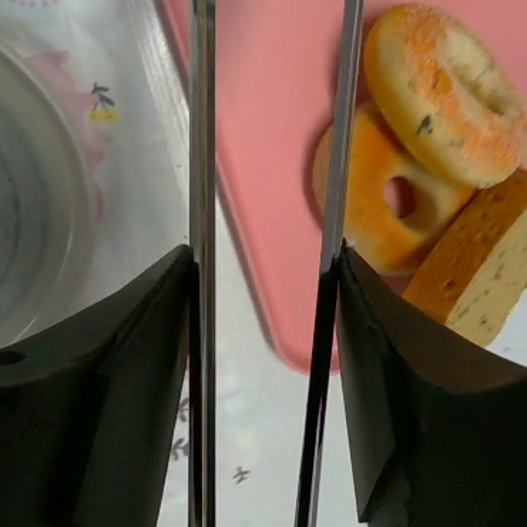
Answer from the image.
The distance from the fingertips to the wedge-shaped slice @ (x=480, y=259) is 149 millimetres.
